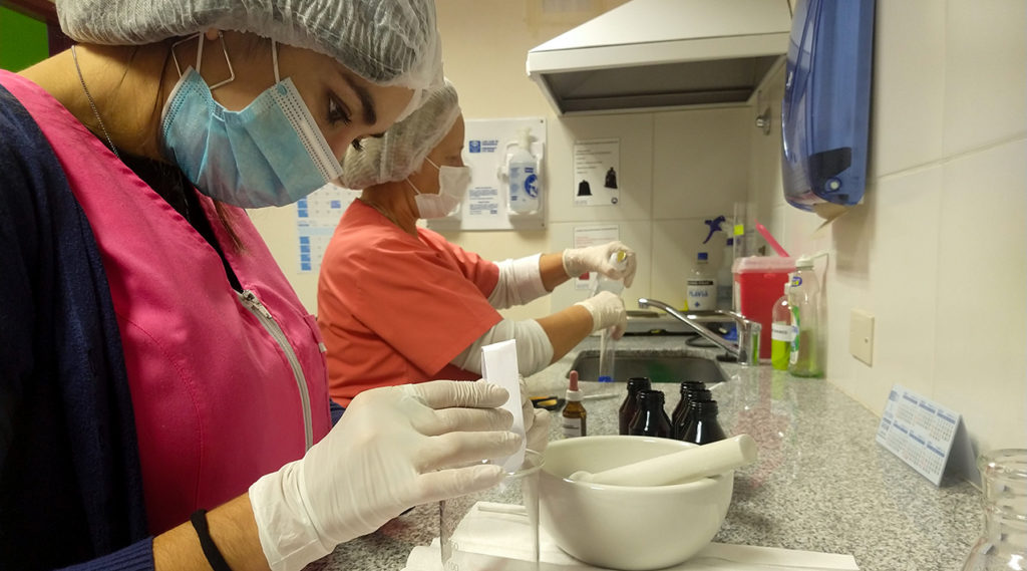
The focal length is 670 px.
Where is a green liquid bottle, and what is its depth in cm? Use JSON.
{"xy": [806, 321], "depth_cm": 103.0}
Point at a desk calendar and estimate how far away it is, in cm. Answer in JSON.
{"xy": [918, 432], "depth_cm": 65.7}
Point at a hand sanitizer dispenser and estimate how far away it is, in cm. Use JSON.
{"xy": [524, 178], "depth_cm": 164.5}
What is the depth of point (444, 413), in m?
0.481
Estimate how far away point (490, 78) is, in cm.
168.3
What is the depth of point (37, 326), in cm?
47.1
